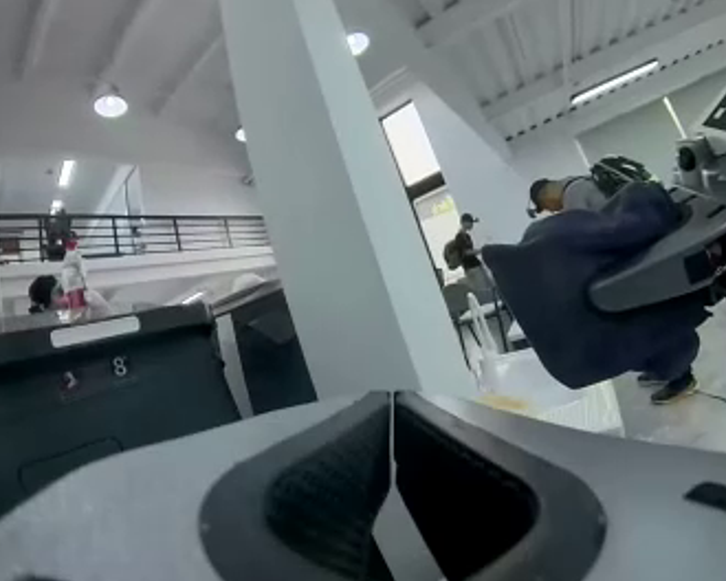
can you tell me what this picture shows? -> it's a tilted view past a gripper into a big white indoor space, with a thick pillar in the middle, a dark case on the left, and a person bending over behind a robot arm with dark fabric hanging by it on the right.
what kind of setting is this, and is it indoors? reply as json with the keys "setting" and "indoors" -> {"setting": "large white hall with pillars and a railed balcony", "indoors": true}
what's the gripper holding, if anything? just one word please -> nothing
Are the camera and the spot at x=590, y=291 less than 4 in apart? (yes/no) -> No
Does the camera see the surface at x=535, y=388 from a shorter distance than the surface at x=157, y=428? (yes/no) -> No
